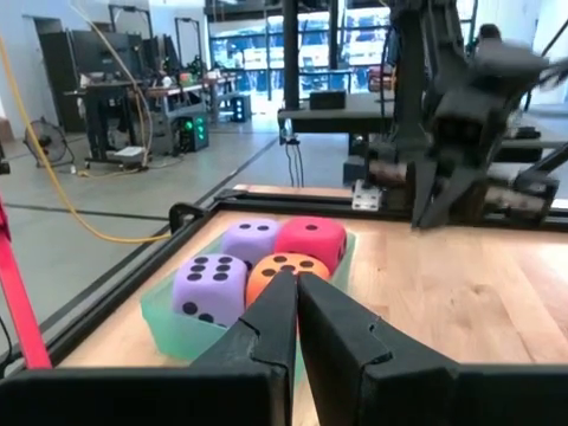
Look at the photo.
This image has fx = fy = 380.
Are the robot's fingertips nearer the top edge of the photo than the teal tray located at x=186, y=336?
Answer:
Yes
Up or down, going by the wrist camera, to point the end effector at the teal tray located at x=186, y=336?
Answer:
Down
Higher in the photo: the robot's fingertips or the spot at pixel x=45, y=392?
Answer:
The robot's fingertips
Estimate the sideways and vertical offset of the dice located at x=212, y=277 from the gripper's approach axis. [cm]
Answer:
Left: 6cm, down: 15cm
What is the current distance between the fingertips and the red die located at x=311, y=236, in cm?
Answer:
35cm
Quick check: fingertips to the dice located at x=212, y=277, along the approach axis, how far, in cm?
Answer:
27cm
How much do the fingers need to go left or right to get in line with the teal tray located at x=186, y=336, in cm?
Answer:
Left: 8cm
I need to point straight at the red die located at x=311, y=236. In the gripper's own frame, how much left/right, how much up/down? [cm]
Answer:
Right: 5cm, down: 12cm
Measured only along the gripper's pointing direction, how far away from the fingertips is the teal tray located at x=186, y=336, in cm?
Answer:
22cm
